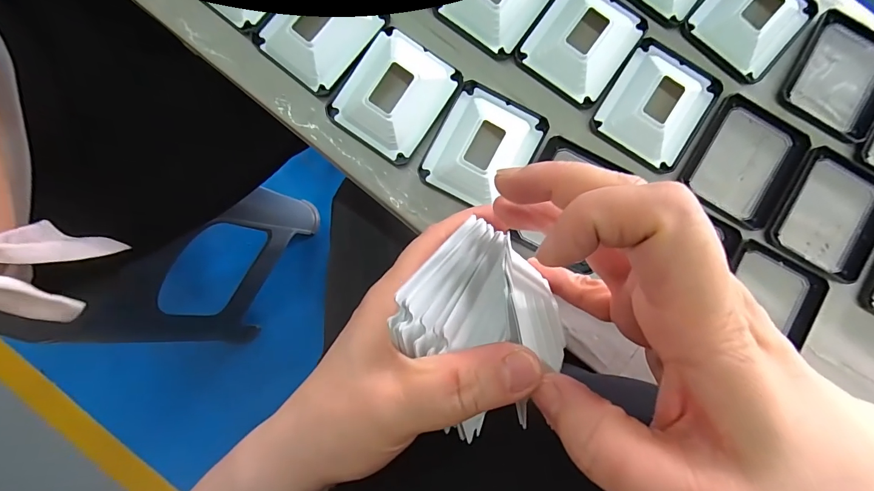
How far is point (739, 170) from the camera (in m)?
0.275
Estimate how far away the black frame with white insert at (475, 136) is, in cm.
27.2
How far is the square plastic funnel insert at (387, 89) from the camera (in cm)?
27.1
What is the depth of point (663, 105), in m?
0.271
